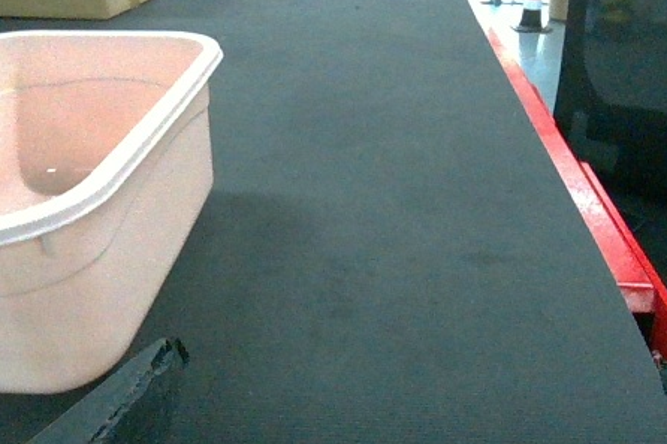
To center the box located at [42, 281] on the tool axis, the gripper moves 18 cm to the left and 11 cm down.
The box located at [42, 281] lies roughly 27 cm from the fingertips.
